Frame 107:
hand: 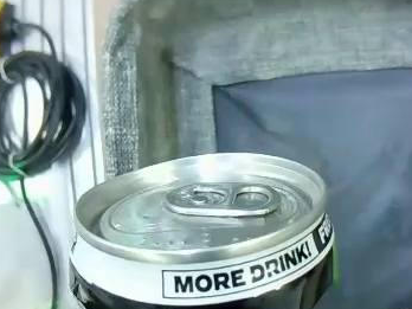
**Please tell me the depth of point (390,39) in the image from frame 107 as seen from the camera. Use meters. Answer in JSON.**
{"answer_m": 0.22}

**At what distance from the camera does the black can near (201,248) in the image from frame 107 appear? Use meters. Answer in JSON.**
{"answer_m": 0.09}

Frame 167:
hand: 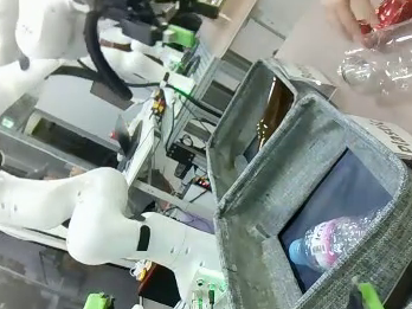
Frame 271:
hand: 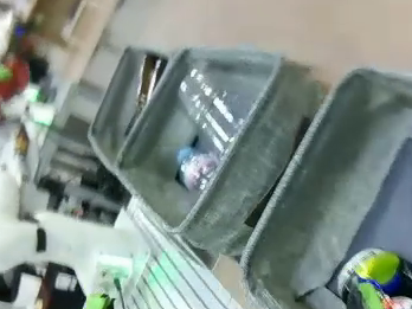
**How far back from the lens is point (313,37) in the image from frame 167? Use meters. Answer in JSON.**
{"answer_m": 0.84}

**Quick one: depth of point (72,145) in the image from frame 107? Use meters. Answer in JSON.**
{"answer_m": 0.46}

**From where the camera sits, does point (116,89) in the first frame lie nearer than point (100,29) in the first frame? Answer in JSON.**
{"answer": true}

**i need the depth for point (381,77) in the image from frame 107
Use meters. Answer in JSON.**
{"answer_m": 0.23}

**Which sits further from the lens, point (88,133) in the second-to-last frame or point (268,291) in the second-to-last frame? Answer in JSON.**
{"answer": "point (88,133) in the second-to-last frame"}

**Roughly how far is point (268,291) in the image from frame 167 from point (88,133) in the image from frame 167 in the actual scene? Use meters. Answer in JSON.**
{"answer_m": 5.77}

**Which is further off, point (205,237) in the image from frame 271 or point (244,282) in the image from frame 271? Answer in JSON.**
{"answer": "point (205,237) in the image from frame 271"}

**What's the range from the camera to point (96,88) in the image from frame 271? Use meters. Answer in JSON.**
{"answer_m": 3.14}

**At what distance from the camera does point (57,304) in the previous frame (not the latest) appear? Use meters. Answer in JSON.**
{"answer_m": 3.95}

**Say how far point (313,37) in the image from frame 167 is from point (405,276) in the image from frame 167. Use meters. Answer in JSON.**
{"answer_m": 0.62}

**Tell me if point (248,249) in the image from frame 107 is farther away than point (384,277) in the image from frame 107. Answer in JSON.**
{"answer": false}

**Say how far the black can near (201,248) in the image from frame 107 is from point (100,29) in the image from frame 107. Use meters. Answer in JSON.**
{"answer_m": 0.24}

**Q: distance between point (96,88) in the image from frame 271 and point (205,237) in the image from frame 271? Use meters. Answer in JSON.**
{"answer_m": 2.88}

